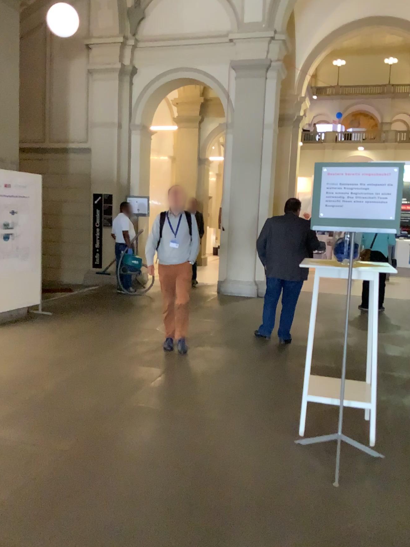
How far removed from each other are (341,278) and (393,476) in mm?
1190

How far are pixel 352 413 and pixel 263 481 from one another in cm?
123

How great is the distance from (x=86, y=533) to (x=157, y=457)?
2.52ft

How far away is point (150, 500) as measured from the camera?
8.42 ft

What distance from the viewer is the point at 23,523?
7.70 feet

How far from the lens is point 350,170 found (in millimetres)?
2896

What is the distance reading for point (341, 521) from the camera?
247cm

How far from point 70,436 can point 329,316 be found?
189 cm

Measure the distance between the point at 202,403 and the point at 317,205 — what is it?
1824 mm

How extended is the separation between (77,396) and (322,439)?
189 centimetres

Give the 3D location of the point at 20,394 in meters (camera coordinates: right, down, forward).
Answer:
(-1.44, 0.95, 3.93)

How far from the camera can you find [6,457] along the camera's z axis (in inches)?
116

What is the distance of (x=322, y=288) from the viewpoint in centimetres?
324

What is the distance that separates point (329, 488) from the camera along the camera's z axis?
2.76 m

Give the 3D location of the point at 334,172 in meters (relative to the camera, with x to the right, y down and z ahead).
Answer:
(0.76, -0.60, 2.94)

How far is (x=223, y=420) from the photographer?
3611 millimetres

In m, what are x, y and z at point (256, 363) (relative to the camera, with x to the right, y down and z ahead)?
(0.51, 0.89, 4.96)

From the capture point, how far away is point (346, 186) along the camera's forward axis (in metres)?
2.93
